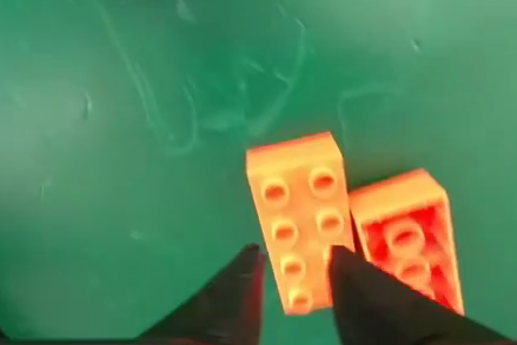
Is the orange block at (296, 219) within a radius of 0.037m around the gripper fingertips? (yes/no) Yes
